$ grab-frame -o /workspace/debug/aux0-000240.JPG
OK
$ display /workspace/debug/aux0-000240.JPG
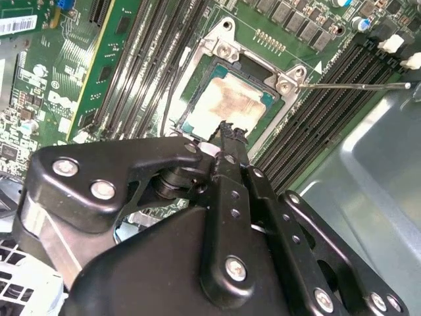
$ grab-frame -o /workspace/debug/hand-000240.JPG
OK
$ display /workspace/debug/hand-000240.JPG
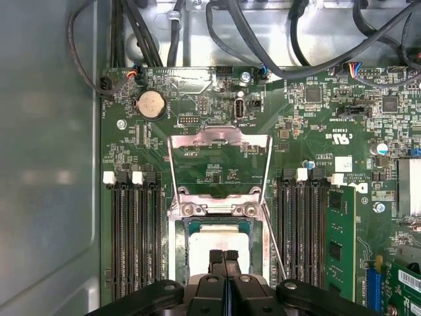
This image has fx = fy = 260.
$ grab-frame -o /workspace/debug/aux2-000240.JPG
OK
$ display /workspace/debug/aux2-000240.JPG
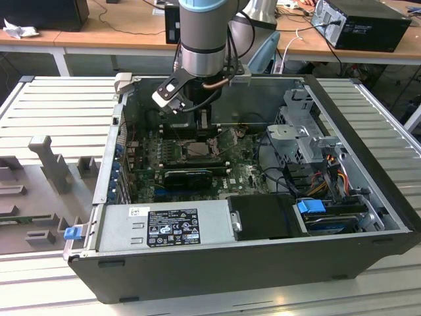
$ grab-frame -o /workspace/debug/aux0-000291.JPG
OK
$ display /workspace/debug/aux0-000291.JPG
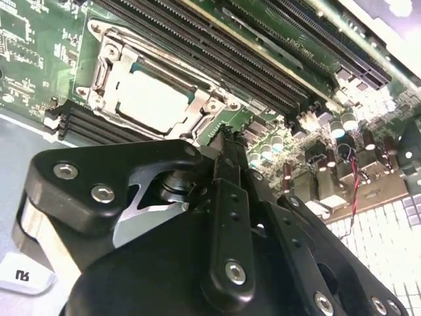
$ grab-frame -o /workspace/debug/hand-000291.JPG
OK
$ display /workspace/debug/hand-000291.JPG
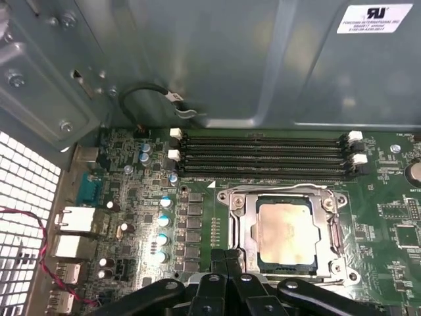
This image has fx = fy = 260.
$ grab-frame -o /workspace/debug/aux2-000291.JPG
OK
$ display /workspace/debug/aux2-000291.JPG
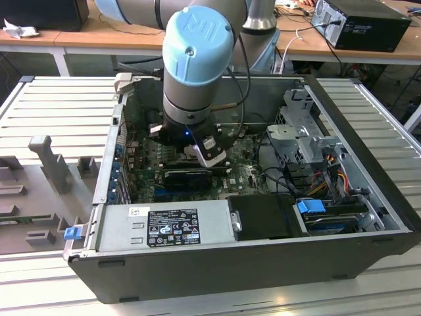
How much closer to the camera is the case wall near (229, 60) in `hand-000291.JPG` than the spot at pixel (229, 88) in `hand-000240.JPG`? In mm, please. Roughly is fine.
33
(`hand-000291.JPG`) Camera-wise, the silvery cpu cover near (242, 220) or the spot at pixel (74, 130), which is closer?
spot at pixel (74, 130)
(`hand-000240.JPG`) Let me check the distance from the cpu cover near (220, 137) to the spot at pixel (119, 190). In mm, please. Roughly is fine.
84
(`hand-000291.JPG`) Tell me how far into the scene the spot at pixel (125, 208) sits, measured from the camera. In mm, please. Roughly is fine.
212
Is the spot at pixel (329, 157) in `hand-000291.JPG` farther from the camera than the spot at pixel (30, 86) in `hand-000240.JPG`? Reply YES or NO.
YES.
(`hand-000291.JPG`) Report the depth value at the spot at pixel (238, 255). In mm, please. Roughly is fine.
145
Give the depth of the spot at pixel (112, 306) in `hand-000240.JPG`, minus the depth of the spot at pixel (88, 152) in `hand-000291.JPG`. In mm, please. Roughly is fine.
-114
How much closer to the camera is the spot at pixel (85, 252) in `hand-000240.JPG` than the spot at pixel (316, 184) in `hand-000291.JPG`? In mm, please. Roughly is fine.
30
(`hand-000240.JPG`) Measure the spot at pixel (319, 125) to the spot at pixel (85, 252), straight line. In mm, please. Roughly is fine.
193
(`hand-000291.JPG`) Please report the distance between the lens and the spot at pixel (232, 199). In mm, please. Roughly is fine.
206
